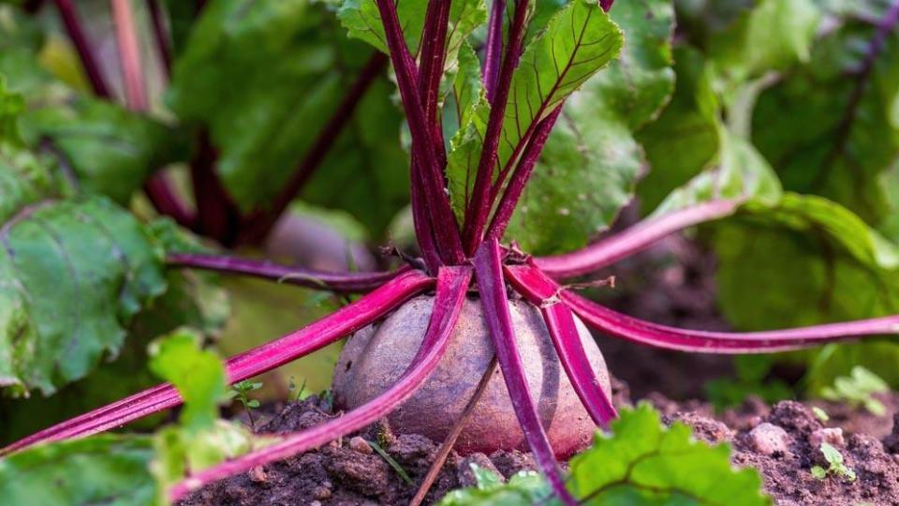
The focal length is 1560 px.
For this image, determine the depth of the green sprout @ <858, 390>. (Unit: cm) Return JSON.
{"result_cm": 59.5}
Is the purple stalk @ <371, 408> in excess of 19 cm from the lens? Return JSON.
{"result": true}
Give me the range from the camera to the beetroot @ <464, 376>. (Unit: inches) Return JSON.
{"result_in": 17.9}
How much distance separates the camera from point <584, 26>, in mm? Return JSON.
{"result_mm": 428}
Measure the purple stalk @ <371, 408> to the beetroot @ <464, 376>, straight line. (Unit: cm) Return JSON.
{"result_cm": 4.7}
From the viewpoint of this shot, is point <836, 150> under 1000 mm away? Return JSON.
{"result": true}
